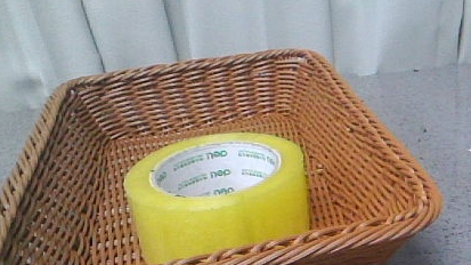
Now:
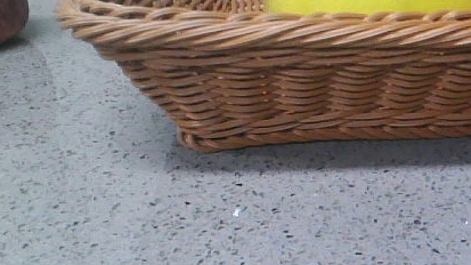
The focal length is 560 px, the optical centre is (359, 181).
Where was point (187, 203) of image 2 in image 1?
out of view
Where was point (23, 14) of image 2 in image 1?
out of view
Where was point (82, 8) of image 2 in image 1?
out of view
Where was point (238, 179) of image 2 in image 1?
out of view
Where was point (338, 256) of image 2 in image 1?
out of view
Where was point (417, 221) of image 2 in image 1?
out of view
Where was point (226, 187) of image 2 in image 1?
out of view
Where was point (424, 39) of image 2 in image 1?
out of view
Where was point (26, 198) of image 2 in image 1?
out of view
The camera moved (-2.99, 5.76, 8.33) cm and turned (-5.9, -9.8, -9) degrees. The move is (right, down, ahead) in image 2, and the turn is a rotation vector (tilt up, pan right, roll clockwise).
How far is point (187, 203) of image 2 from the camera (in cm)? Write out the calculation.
Match in image 1: out of view, so can't triangulate
Depth ~ 21.9 cm
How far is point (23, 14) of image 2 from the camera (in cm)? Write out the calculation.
Match in image 1: out of view, so can't triangulate
Depth ~ 34.7 cm
